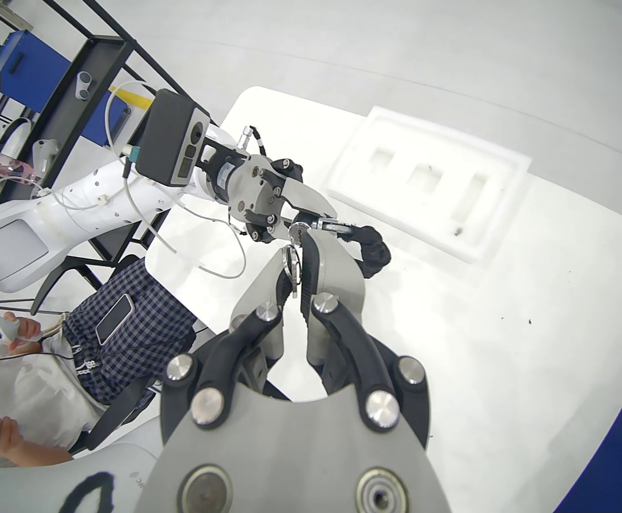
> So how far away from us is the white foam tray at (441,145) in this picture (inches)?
Approximately 16.7 in.
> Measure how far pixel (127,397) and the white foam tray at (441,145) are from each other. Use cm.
Approximately 93.1 cm.
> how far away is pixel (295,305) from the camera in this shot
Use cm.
Approximately 48.6 cm.
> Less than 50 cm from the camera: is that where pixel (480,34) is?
Nope.
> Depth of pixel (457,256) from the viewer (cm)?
Approximately 41.5 cm.
